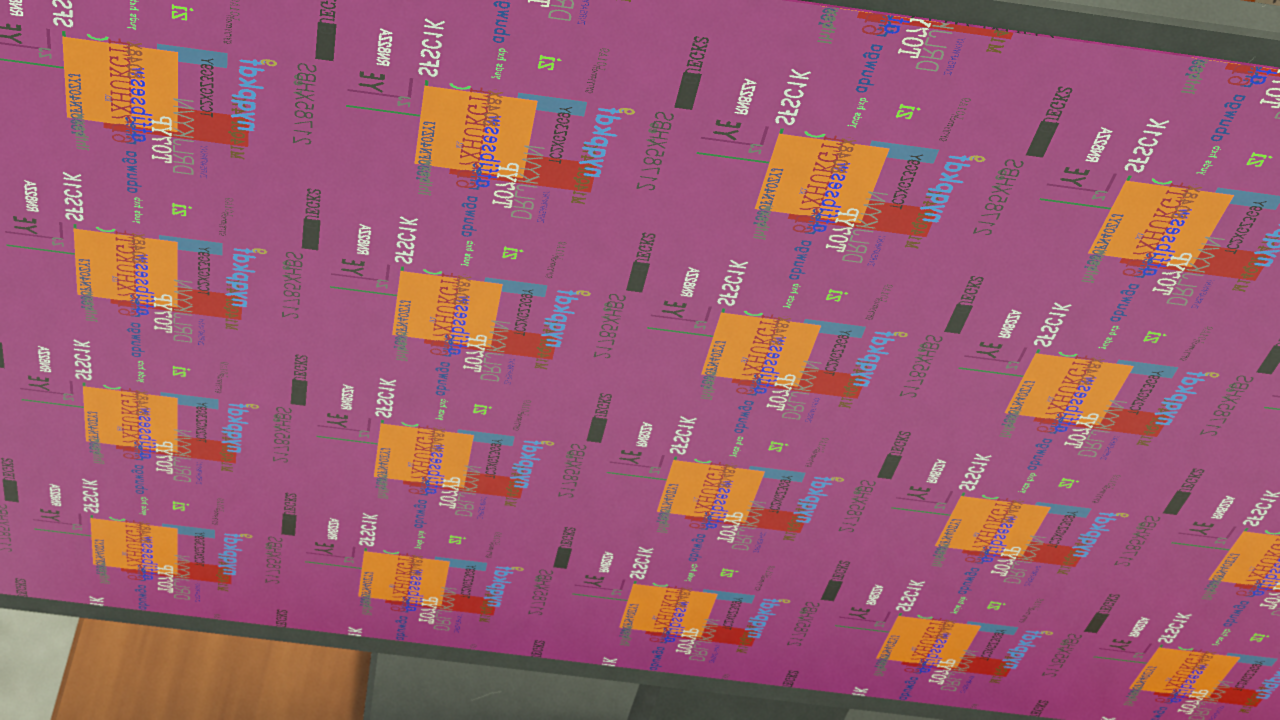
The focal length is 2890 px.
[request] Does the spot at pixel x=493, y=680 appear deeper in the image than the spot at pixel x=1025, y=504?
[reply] yep
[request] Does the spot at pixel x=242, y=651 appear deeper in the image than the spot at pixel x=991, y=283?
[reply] yep
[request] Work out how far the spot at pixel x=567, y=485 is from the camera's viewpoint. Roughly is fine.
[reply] 0.70 meters
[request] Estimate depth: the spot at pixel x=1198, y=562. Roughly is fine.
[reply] 0.71 meters
